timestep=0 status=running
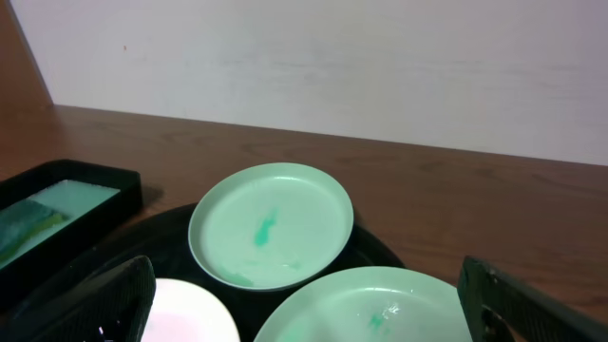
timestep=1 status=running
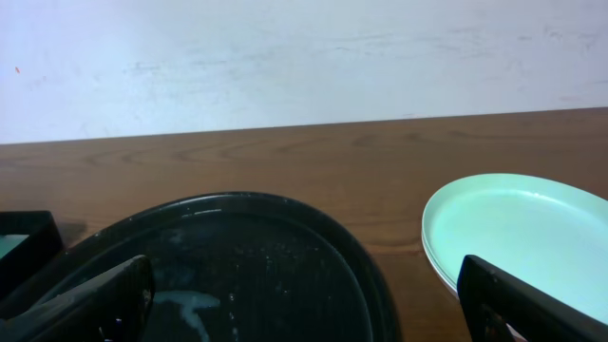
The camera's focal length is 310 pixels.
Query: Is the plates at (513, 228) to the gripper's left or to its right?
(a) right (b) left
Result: a
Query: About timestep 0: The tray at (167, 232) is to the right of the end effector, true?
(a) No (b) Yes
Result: a
